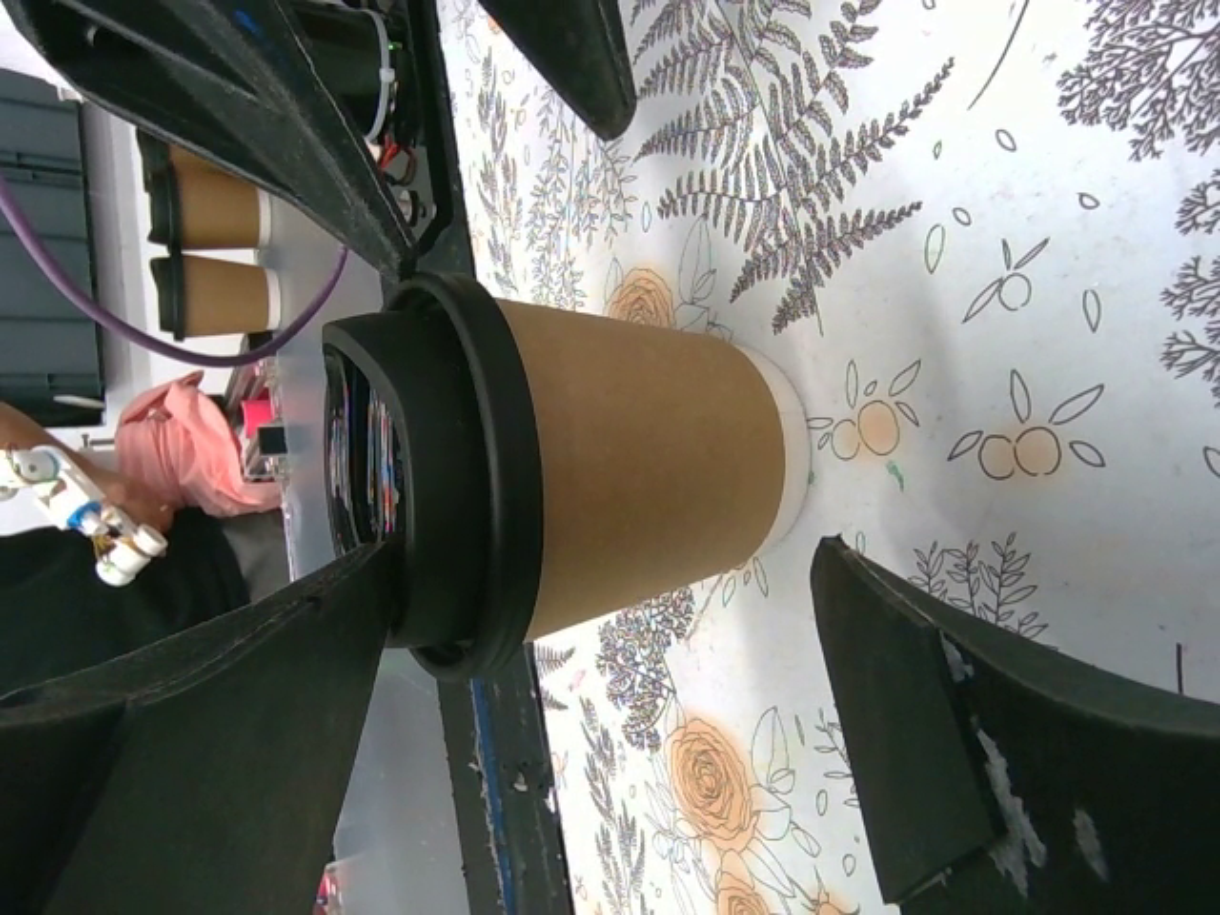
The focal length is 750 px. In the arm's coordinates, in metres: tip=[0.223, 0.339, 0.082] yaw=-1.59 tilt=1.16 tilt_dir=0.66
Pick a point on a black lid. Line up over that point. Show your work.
Black lid: pixel (439, 357)
Going straight down, the gripper lands at: (603, 562)
Offset right in the image ≈ -0.011 m
Offset up in the image ≈ 0.040 m
Image right, in the arm's axes = (cos(yaw), sin(yaw)) = (cos(-1.59), sin(-1.59)) = (-0.019, -1.000)
Image up, in the arm's axes = (-sin(yaw), cos(yaw)) = (1.000, -0.019)
Move = offset right · image right + offset up · image up = -0.011 · (-0.019, -1.000) + 0.040 · (1.000, -0.019) = (0.040, 0.010) m
Target = tip + move = (0.223, 0.339) + (0.040, 0.010) = (0.263, 0.349) m
Distance to move = √(0.040² + 0.010²) = 0.041 m
Lined up to begin with (within 0.02 m)? 0.041 ≥ 0.02, so no
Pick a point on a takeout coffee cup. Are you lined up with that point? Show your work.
Takeout coffee cup: pixel (599, 462)
Going straight down, the gripper lands at: (603, 562)
Offset right in the image ≈ 0.003 m
Offset up in the image ≈ 0.020 m
Image right, in the arm's axes = (cos(yaw), sin(yaw)) = (cos(-1.59), sin(-1.59)) = (-0.019, -1.000)
Image up, in the arm's axes = (-sin(yaw), cos(yaw)) = (1.000, -0.019)
Move = offset right · image right + offset up · image up = 0.003 · (-0.019, -1.000) + 0.020 · (1.000, -0.019) = (0.020, -0.003) m
Target = tip + move = (0.223, 0.339) + (0.020, -0.003) = (0.243, 0.336) m
Distance to move = √(0.020² + (-0.003)²) = 0.02022 m
Lined up (within 0.02 m)? 0.02022 ≥ 0.02, so no
